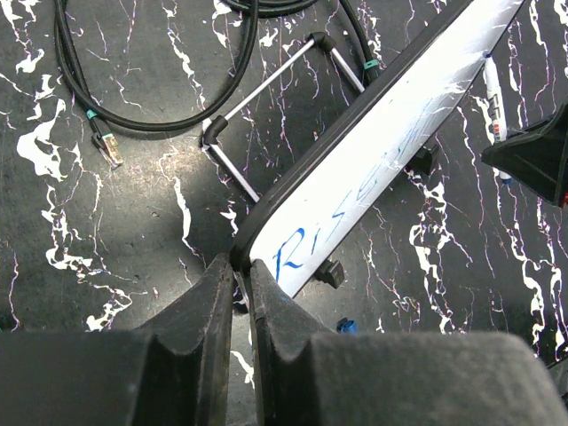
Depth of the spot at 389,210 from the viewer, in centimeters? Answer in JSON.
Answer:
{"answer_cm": 38.7}
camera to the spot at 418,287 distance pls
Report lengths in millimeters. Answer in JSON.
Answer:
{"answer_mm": 402}
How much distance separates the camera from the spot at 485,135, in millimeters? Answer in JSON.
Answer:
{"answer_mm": 445}
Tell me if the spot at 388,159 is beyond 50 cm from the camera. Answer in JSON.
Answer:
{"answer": false}
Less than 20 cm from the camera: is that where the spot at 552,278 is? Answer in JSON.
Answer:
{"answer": false}
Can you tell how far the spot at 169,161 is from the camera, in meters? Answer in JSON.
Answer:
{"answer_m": 0.296}
